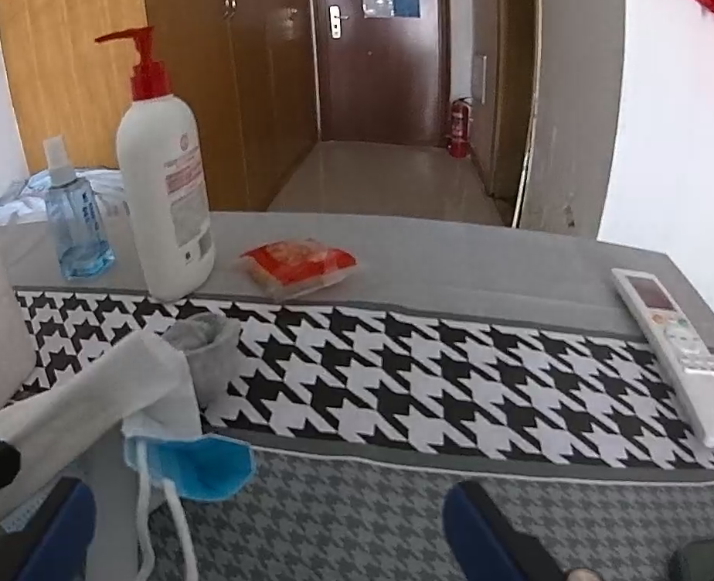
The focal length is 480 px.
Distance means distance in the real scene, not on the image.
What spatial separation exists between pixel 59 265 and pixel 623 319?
49.2 centimetres

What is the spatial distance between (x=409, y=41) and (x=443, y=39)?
259 mm

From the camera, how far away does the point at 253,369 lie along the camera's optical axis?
26.7cm

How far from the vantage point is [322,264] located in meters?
0.329

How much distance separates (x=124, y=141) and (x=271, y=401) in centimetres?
18.9

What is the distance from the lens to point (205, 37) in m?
1.509

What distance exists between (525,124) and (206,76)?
170.3 centimetres

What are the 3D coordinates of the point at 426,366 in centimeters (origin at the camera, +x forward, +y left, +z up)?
(27.4, -4.2, -4.3)

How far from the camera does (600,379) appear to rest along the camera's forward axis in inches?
10.60

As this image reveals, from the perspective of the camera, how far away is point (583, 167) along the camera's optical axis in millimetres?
1296

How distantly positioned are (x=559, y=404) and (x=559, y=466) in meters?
0.046

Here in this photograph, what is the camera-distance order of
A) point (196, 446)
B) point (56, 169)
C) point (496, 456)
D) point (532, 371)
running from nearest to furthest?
point (196, 446) → point (496, 456) → point (532, 371) → point (56, 169)

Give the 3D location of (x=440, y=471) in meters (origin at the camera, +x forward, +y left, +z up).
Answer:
(0.210, -0.041, -0.083)

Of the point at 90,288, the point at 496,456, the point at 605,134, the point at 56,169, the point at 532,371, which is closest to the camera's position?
the point at 496,456

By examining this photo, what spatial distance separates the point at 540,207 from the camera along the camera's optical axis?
1738 millimetres

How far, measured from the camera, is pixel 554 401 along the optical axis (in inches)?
9.90

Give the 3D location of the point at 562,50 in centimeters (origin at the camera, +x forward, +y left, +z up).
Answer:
(137.1, -73.6, 82.8)

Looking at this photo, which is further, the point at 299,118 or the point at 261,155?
the point at 299,118

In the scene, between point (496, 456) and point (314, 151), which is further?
point (314, 151)

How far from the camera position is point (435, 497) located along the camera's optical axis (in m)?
0.197

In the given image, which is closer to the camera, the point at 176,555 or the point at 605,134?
the point at 176,555

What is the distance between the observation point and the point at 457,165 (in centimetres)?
324.6

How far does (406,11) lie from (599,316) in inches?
138.55
